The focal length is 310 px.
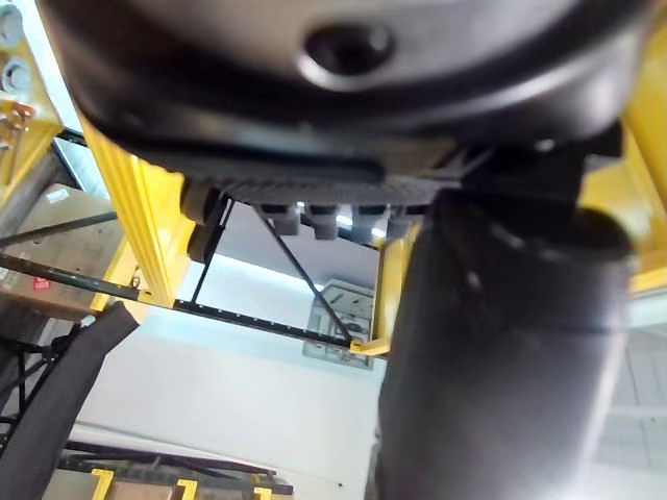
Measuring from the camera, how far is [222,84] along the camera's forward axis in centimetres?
4.5

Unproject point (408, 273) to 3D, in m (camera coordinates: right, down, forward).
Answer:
(0.012, 0.001, 0.061)

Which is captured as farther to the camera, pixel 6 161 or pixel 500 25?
pixel 6 161

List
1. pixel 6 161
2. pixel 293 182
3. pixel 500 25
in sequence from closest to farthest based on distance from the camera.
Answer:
pixel 500 25, pixel 293 182, pixel 6 161

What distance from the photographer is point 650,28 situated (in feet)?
0.128

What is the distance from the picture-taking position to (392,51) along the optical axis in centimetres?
4.3

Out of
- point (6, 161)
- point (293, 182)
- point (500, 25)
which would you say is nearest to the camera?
point (500, 25)

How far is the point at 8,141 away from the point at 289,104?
4.288ft

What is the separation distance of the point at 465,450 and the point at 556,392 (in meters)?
0.017

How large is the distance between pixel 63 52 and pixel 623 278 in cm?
8.5

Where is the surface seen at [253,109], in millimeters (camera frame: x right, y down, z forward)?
(-14, -24, 47)

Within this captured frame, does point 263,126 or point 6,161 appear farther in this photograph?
point 6,161

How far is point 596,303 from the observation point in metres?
0.044

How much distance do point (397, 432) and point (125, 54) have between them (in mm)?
74

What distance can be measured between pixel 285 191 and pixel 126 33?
0.035 m

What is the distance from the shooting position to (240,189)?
0.224ft

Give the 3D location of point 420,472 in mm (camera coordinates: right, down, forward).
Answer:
(13, 36, 56)

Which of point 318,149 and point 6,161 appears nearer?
point 318,149

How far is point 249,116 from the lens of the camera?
47mm

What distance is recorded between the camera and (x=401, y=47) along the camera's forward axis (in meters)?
0.042

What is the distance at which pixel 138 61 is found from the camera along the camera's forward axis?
43 millimetres

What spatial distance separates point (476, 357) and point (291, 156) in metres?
0.045

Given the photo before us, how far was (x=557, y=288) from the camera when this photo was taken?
4.5cm
